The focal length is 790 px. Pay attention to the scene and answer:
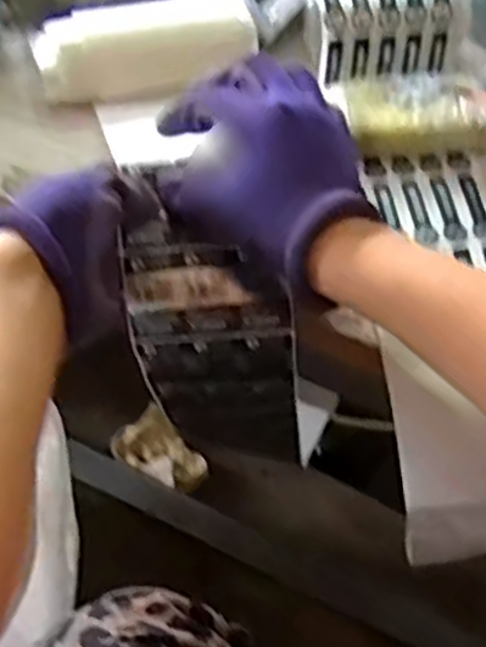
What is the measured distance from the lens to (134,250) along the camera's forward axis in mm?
485

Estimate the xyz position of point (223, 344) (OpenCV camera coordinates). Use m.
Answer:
(-0.012, 0.013, 0.497)

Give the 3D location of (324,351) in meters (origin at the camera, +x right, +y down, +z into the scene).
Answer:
(0.048, 0.017, 0.484)

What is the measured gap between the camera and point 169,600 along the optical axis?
44.1 centimetres

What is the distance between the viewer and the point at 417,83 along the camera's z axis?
562 mm

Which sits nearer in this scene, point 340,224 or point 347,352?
point 340,224

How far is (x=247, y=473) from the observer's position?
96.5cm

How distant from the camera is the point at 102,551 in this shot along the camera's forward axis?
34.06 inches

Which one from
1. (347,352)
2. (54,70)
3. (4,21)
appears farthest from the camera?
(4,21)

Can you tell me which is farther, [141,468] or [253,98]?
[141,468]

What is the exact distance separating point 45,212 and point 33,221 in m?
0.010

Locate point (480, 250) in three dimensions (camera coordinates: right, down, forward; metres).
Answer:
(0.147, -0.044, 0.520)

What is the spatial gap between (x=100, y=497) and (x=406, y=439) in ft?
1.650

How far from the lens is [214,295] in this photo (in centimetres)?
48.8

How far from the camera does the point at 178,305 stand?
48.3 centimetres

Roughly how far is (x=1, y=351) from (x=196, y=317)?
19.4 centimetres

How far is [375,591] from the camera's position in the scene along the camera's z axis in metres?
0.856

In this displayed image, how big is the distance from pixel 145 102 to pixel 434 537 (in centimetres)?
35.2

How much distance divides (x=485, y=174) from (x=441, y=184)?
0.030m

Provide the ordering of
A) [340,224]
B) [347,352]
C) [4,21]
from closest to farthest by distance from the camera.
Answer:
[340,224]
[347,352]
[4,21]

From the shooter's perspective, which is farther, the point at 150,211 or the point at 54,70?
the point at 54,70

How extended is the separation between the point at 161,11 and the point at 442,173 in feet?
0.721

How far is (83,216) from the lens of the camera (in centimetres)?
38.7
